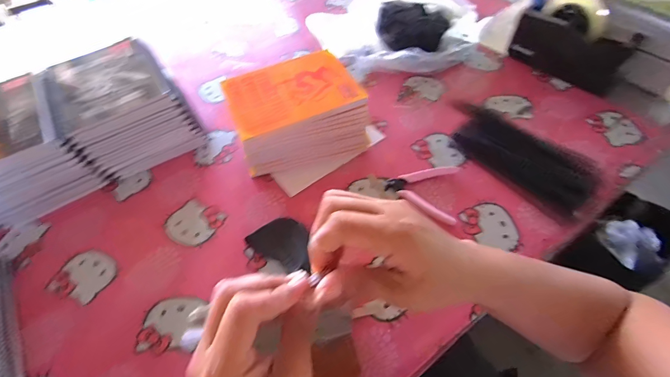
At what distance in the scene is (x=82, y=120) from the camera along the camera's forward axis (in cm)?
49.9

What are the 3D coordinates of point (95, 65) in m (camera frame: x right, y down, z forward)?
(-0.396, -0.204, 0.577)

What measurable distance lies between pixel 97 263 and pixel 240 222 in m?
0.203

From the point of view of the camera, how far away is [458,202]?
0.524 meters

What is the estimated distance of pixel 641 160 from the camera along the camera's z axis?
0.558m

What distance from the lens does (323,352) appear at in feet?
1.329

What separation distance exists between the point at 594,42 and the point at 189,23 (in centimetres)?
88.7

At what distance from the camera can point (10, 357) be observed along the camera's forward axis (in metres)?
0.403

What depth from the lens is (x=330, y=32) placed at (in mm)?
795

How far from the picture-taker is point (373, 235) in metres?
0.199

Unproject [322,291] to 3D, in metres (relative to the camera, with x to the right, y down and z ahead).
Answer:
(-0.007, 0.059, 0.198)

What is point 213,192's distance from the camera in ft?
1.822

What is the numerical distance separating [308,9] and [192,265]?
67.1cm

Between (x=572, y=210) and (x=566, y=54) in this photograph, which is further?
(x=566, y=54)

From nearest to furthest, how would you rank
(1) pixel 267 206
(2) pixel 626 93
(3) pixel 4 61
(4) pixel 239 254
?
(4) pixel 239 254 → (1) pixel 267 206 → (2) pixel 626 93 → (3) pixel 4 61

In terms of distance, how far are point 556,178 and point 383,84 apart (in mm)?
342

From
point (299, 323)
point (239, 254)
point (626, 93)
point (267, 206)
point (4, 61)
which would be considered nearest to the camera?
point (299, 323)

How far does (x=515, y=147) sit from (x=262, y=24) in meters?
0.626

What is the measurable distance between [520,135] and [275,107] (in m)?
0.391

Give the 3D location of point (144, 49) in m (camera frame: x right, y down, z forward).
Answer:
(-0.335, -0.244, 0.613)

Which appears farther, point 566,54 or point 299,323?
point 566,54

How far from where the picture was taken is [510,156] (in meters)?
0.553

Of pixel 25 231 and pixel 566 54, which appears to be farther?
pixel 566 54
